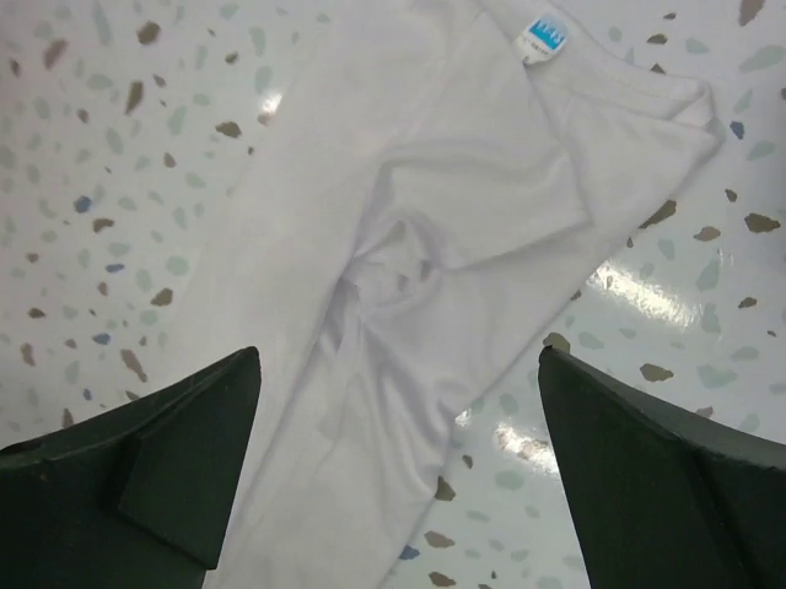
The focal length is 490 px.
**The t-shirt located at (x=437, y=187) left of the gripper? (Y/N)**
N

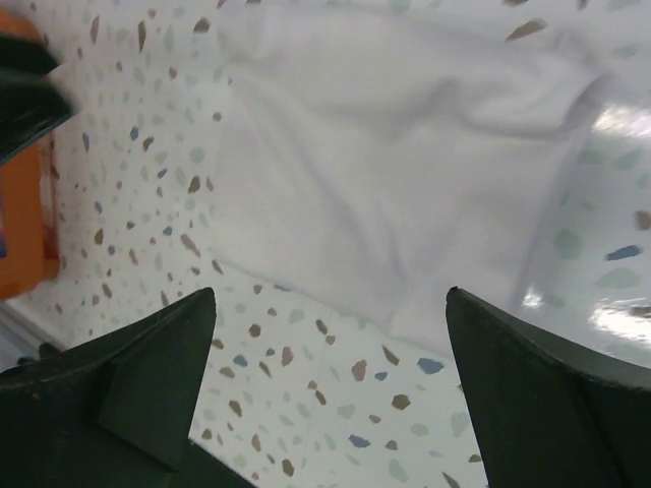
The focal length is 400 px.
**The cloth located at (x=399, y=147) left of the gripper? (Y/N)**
N

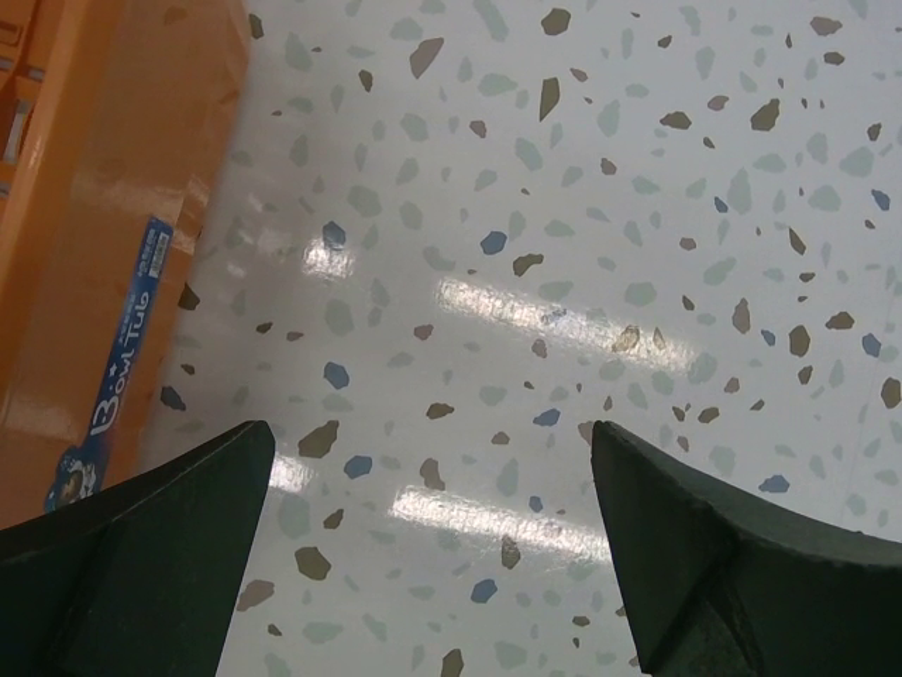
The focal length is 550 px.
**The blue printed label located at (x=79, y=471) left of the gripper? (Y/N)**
Y

